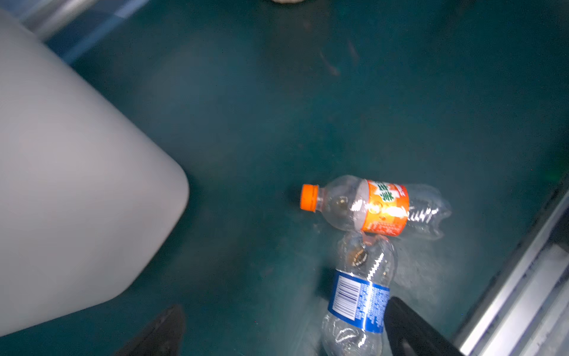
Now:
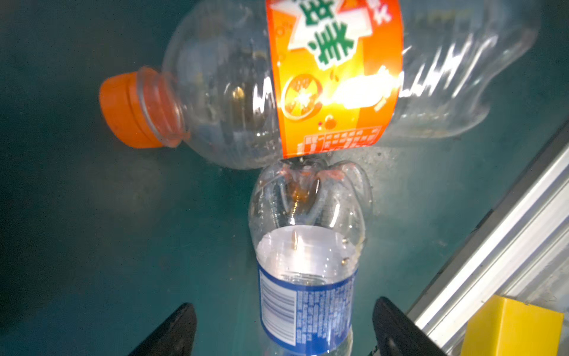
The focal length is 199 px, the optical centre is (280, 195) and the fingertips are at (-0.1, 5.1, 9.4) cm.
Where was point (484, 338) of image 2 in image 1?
out of view
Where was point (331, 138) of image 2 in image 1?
[382, 224]
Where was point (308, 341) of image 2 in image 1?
[362, 318]
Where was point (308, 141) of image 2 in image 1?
[373, 223]
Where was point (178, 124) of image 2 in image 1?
[321, 205]
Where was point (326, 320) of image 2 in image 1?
[372, 307]
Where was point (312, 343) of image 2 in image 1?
[363, 320]
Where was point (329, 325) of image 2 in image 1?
[374, 312]
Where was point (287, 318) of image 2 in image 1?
[352, 300]
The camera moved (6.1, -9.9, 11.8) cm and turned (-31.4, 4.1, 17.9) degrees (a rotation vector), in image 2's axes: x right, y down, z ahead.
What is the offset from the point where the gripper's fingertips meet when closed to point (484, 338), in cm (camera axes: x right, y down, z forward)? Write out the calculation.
Match in image 1: out of view, so can't triangulate
Depth by eye: about 16.2 cm
Right of the camera: about 16.9 cm
Down from the camera: about 10.9 cm
Offset = (right, down, depth) - fingertips = (16.9, 10.9, 16.2) - (-0.1, 5.1, 9.4) = (17.0, 5.8, 6.8) cm
Would closing now pinch that exact spot? no
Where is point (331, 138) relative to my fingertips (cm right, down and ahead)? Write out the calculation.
Match in image 1: (382, 224)
Lens distortion: small, but non-square pixels can throw off triangulation
Depth by eye: about 7.8 cm
Right of the camera = (x - centre x) * depth / focal length = (331 - 280) * 7.8 / 199 = 2.0 cm
Down from the camera = (y - centre y) * depth / focal length = (138 - 195) * 7.8 / 199 = -2.2 cm
Offset = (right, down, depth) - fingertips = (2.0, -2.2, 7.8) - (-0.1, 5.1, 9.4) = (2.1, -7.3, -1.6) cm
Would closing now pinch that exact spot? no
